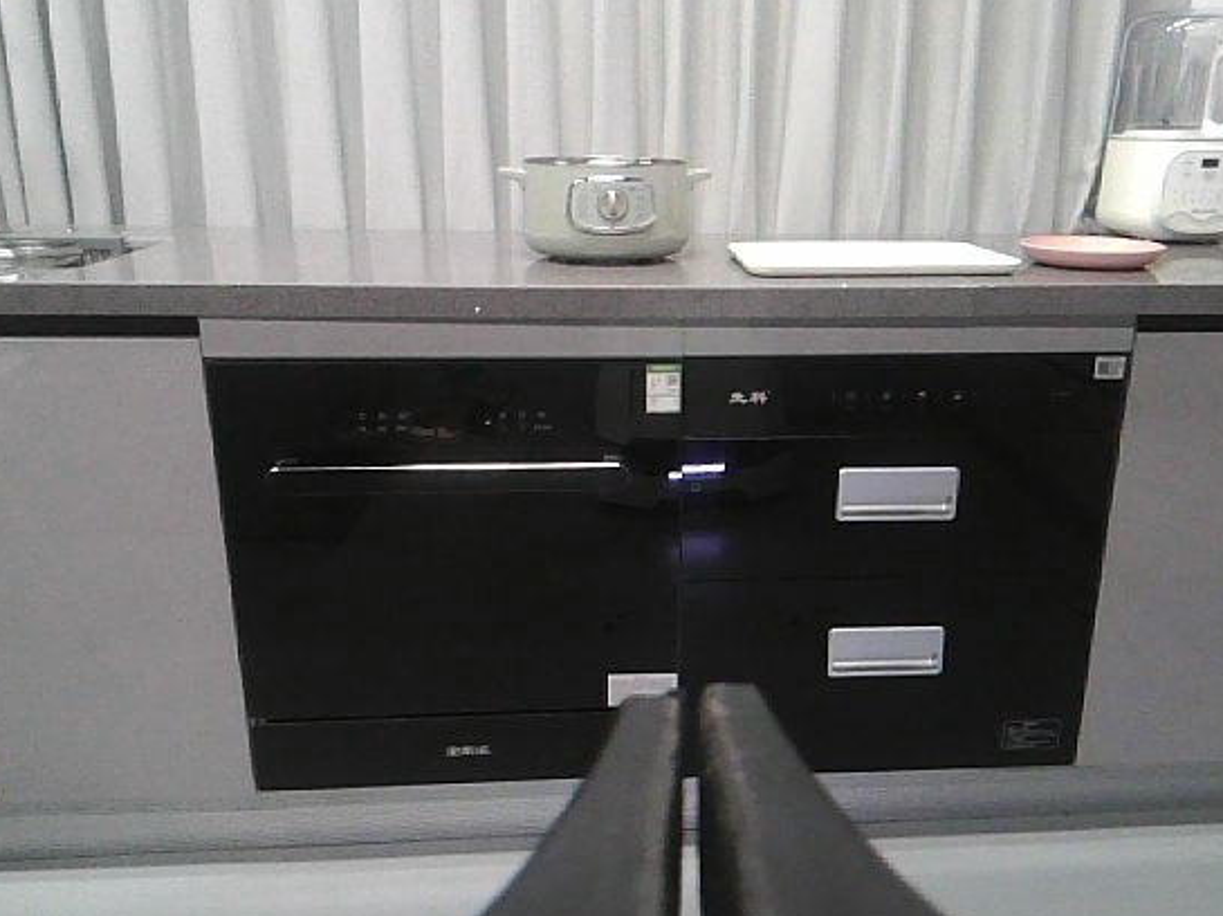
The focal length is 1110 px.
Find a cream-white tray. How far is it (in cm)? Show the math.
Location: (876, 257)
Endpoints: (732, 259), (1022, 259)
Apparent size = 1022 - 732 = 290 px
Physical size ≈ 39.9 cm
Depth = focal length × physical size / apparent size = 1110 × 39.9 / 290 = 152.7 cm
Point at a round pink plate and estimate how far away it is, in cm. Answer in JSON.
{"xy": [1089, 250], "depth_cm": 153.8}
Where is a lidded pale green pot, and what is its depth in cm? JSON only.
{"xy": [607, 207], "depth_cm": 149.1}
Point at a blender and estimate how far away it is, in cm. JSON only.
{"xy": [1179, 129], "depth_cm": 185.4}
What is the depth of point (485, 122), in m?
1.904
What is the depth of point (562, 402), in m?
1.416
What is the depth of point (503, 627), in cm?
150.7
